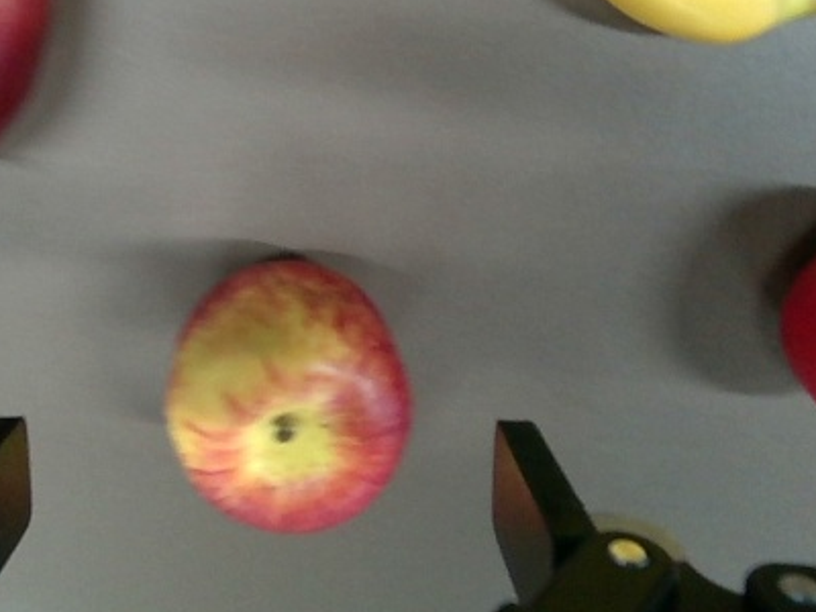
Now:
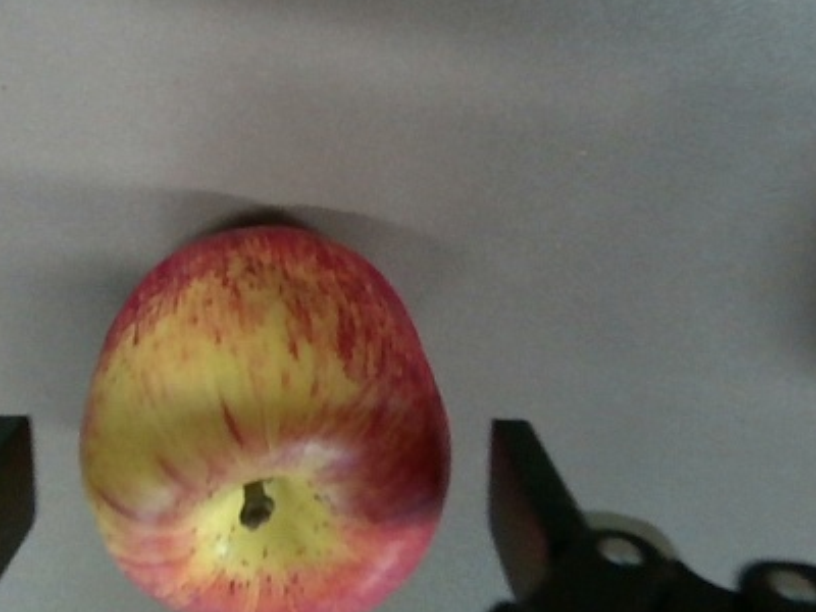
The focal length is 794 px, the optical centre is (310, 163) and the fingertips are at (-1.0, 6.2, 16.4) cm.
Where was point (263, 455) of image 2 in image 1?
[290, 390]
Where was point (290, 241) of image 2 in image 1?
[303, 269]
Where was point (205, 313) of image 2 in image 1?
[252, 306]
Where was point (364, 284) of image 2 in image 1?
[351, 293]
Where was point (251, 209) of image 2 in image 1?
[277, 251]
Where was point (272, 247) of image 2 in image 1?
[292, 272]
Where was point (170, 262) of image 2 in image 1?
[223, 282]
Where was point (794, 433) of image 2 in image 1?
[673, 422]
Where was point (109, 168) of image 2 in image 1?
[182, 221]
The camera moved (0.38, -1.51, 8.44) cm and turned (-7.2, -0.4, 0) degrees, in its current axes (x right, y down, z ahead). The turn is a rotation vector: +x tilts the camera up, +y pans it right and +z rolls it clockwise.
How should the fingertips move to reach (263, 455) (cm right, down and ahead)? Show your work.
Match in image 1: (290, 390)
Lens distortion: small
Corrected for the turn = (290, 390) rotated by (7.2, 0.4, 0) degrees = (296, 285)
Shift in y = 285 - 455 = -170 px
Pixels from centre = 285 - 163 = 122 px
Depth = (focal length · move down - pixels from centre · move ahead) / shift = (794 · (-1.51) - 122 · 8.44) / (-170) = (-1198.94 - 1029.68) / (-170) = -2228.62 / (-170) = 13.1 cm
Right of the camera = (x - centre x) · depth / focal length = (263 - 310) · 13.1 / 794 = -0.8 cm
Down from the camera = (y - centre y) · depth / focal length = (455 - 163) · 13.1 / 794 = 4.8 cm
Offset = (right, down, depth) - fingertips = (-0.8, 4.8, 13.1) - (-1.0, 6.2, 16.4) = (0.2, -1.4, -3.3) cm
Between the fingers? maybe
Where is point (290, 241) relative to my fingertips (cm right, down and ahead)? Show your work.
Match in image 1: (303, 269)
Lens distortion: small
Corrected for the turn = (303, 269) rotated by (7.2, 0.4, 0) degrees = (309, 169)
Shift in y = 169 - 241 = -72 px
Pixels from centre = 169 - 163 = 6 px
Depth = (focal length · move down - pixels from centre · move ahead) / shift = (794 · (-1.51) - 6 · 8.44) / (-72) = (-1198.94 - 50.64) / (-72) = -1249.58 / (-72) = 17.4 cm
Right of the camera = (x - centre x) · depth / focal length = (290 - 310) · 17.4 / 794 = -0.4 cm
Down from the camera = (y - centre y) · depth / focal length = (241 - 163) · 17.4 / 794 = 1.7 cm
Offset = (right, down, depth) - fingertips = (-0.4, 1.7, 17.4) - (-1.0, 6.2, 16.4) = (0.6, -4.5, 1.0) cm
Between the fingers? no
